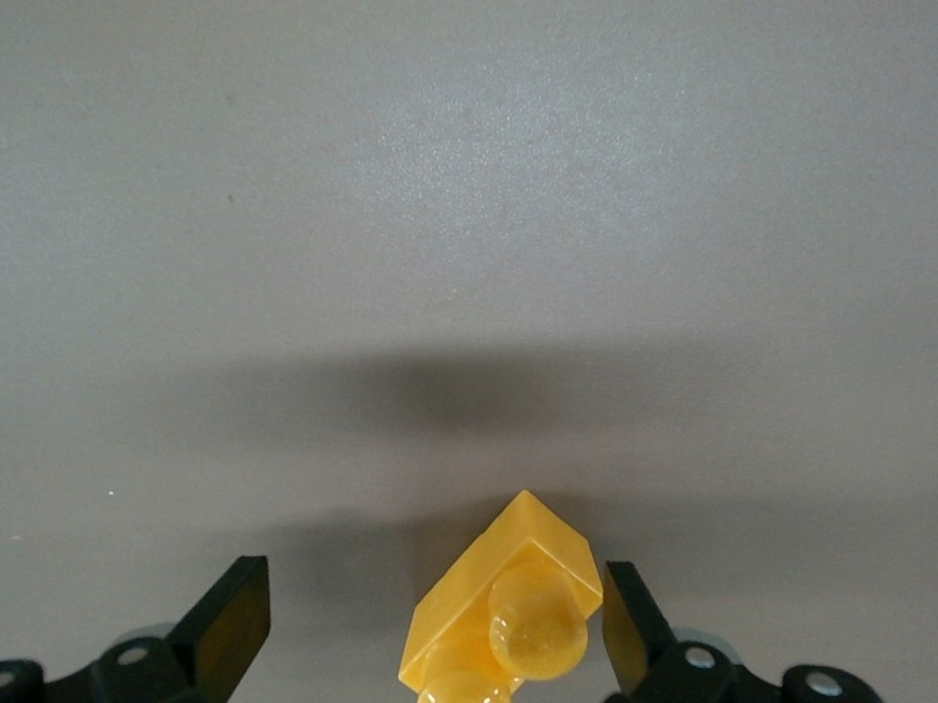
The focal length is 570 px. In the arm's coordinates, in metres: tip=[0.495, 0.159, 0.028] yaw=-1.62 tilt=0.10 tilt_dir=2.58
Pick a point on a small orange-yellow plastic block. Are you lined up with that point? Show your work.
Small orange-yellow plastic block: pixel (500, 623)
Where the gripper would land: (449, 515)
Offset right in the picture ≈ 0.018 m
Offset up in the picture ≈ 0.001 m
Picture right, in the arm's axes = (cos(yaw), sin(yaw)) = (cos(-1.62), sin(-1.62)) = (-0.049, -0.999)
Picture up, in the arm's axes = (-sin(yaw), cos(yaw)) = (0.999, -0.049)
Move = offset right × picture right + offset up × picture up = 0.018 × (-0.049, -0.999) + 0.001 × (0.999, -0.049) = (0.000, -0.018) m
New position = tip + move = (0.495, 0.159) + (0.000, -0.018) = (0.495, 0.141) m
Length of the move = √(0.000² + (-0.018)²) = 0.018 m
Lined up (within 0.02 m)? 0.018 < 0.02, so yes
